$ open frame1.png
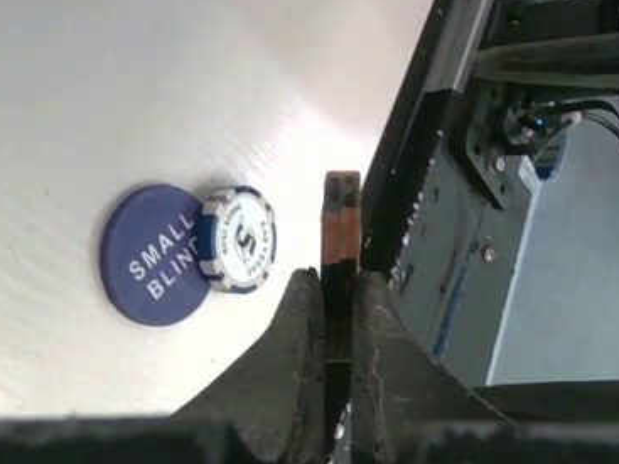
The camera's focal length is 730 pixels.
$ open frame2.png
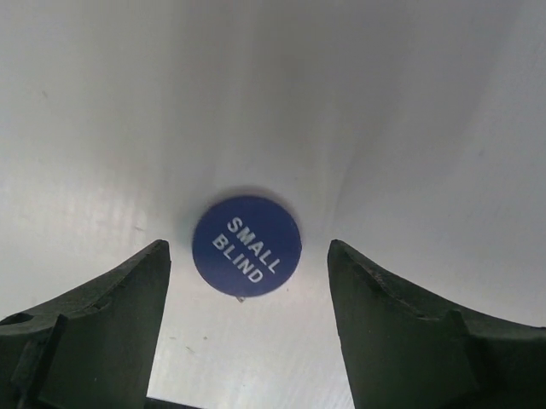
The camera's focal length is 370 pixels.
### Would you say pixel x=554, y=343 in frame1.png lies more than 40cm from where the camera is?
yes

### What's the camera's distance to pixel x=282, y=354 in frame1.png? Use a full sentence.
The depth at pixel x=282, y=354 in frame1.png is 10cm.

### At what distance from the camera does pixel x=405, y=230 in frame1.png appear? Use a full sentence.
Pixel x=405, y=230 in frame1.png appears at a camera distance of 36cm.

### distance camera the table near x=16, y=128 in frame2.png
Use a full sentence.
Looking through the camera, the table near x=16, y=128 in frame2.png is about 14cm away.

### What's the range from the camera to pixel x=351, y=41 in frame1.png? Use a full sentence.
Looking through the camera, pixel x=351, y=41 in frame1.png is about 34cm away.

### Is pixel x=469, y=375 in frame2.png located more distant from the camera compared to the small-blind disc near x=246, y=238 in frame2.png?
no

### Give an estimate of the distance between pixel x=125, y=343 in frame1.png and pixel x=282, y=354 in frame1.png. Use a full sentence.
The estimated distance from pixel x=282, y=354 in frame1.png to pixel x=125, y=343 in frame1.png is 16cm.

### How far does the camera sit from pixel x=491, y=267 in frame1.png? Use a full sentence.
Pixel x=491, y=267 in frame1.png appears at a camera distance of 44cm.

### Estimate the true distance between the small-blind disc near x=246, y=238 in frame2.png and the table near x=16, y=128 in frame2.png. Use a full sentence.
distance from the small-blind disc near x=246, y=238 in frame2.png to the table near x=16, y=128 in frame2.png is roughly 10cm

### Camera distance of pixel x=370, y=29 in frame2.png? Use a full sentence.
As far as I can tell, pixel x=370, y=29 in frame2.png is 14cm from the camera.

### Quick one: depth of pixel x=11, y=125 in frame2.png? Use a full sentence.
Pixel x=11, y=125 in frame2.png is at a depth of 14cm.

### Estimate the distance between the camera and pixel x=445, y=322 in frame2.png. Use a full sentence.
As far as I can tell, pixel x=445, y=322 in frame2.png is 7cm from the camera.

